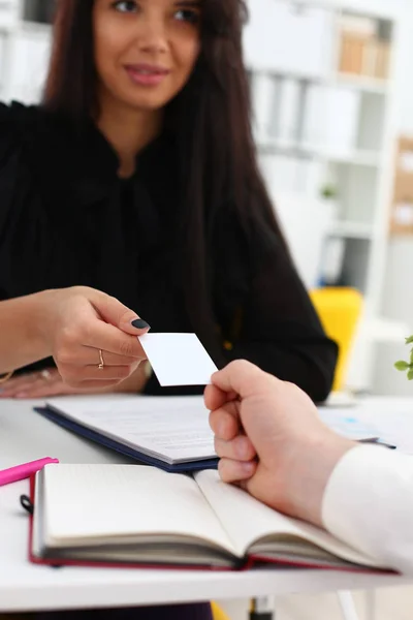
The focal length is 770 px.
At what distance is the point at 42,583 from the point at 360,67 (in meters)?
4.21

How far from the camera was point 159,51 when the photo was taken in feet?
4.39

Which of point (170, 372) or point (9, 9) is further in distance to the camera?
point (9, 9)

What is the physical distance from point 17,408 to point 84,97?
67 cm

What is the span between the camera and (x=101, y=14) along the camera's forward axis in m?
1.38

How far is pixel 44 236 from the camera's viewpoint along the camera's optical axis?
1.37m

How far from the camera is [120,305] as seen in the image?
729 millimetres

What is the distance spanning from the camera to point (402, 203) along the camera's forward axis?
454 centimetres

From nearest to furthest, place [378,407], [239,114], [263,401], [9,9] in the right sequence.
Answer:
[263,401] → [378,407] → [239,114] → [9,9]

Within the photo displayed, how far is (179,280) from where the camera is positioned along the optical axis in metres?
1.41

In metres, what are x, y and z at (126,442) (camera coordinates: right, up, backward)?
(-0.08, -0.13, -0.77)

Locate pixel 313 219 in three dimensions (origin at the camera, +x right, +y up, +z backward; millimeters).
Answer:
(415, 351, -3004)

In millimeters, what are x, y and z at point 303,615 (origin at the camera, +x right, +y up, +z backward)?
(252, -797, -2020)

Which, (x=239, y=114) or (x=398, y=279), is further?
(x=398, y=279)

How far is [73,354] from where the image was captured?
29.9 inches

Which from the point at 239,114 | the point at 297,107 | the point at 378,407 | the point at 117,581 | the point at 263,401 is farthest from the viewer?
the point at 297,107

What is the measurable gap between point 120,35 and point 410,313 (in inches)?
134

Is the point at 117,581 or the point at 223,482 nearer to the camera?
the point at 117,581

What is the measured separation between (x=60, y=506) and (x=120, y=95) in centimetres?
102

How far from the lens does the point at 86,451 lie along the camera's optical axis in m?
0.81

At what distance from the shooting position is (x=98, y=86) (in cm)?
147

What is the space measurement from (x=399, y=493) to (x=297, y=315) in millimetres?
845

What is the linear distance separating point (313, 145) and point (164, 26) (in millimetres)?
2872
